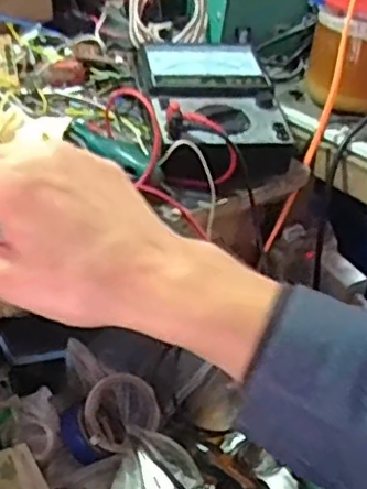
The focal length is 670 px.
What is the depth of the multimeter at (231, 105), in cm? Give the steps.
Endpoints: (138, 51), (286, 169)
Real size ≈ 16.5 cm
Size in the image = √((286 - 138)² + (169 - 51)²) = 189 px
Depth = focal length · real size / size in the image = 670 · 16.5 / 189 = 58.5 cm
